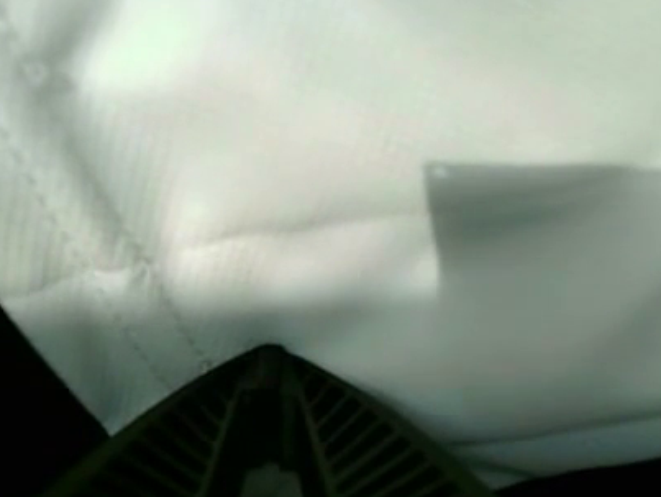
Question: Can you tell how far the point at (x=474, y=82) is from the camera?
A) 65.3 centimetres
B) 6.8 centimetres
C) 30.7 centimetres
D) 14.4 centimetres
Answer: D)

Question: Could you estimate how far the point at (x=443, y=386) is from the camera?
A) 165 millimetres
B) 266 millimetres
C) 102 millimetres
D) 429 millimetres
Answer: A)

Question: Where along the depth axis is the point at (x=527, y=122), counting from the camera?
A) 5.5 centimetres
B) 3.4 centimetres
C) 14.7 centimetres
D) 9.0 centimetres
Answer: C)

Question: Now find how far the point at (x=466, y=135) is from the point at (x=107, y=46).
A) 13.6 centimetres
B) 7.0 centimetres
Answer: B)

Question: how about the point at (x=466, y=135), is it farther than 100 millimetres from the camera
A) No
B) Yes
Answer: B)

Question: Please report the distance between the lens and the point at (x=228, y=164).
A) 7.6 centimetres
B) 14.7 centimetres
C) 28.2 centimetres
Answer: B)

